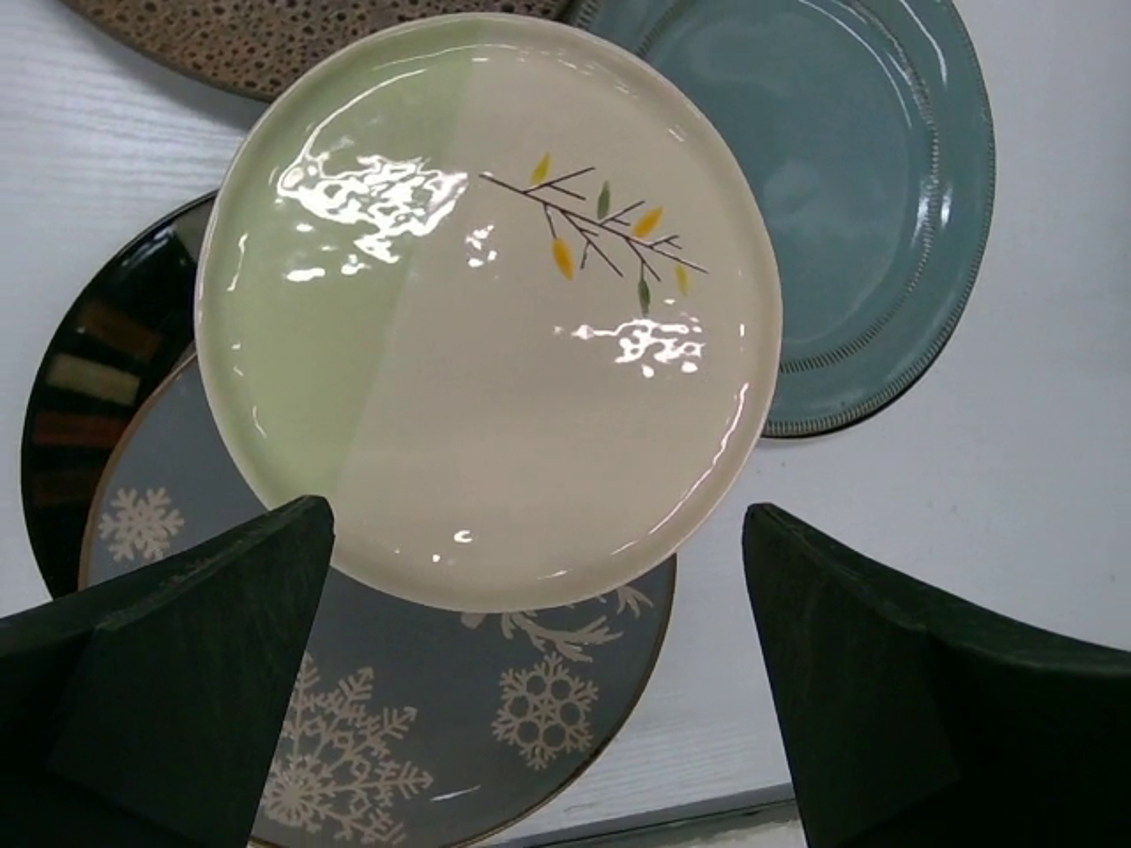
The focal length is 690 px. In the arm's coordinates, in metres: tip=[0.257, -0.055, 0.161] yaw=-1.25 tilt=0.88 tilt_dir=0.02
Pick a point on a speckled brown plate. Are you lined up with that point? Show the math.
Speckled brown plate: at (250, 48)
Spot straight below the gripper: (446, 465)
Error right in the image: about -0.065 m
Error up in the image: about 0.147 m
Image right, in the arm's axes = (cos(yaw), sin(yaw)) = (cos(-1.25), sin(-1.25)) = (0.315, -0.949)
Image up, in the arm's axes = (-sin(yaw), cos(yaw)) = (0.949, 0.315)
Move = error right * image right + error up * image up = -0.065 * (0.315, -0.949) + 0.147 * (0.949, 0.315) = (0.119, 0.108) m
Target = tip + move = (0.257, -0.055) + (0.119, 0.108) = (0.376, 0.053) m
Length of the move = sqrt(0.119^2 + 0.108^2) = 0.161 m
Lined up (within 0.02 m)? 0.161 >= 0.02, so no
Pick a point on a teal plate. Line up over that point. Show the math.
Teal plate: at (850, 105)
Spot straight below the gripper: (446, 465)
Error right in the image: about 0.186 m
Error up in the image: about 0.156 m
Image right, in the arm's axes = (cos(yaw), sin(yaw)) = (cos(-1.25), sin(-1.25)) = (0.315, -0.949)
Image up, in the arm's axes = (-sin(yaw), cos(yaw)) = (0.949, 0.315)
Move = error right * image right + error up * image up = 0.186 * (0.315, -0.949) + 0.156 * (0.949, 0.315) = (0.207, -0.127) m
Target = tip + move = (0.257, -0.055) + (0.207, -0.127) = (0.464, -0.182) m
Length of the move = sqrt(0.207^2 + (-0.127)^2) = 0.243 m
Lined up to begin with (within 0.02 m)? 0.243 >= 0.02, so no
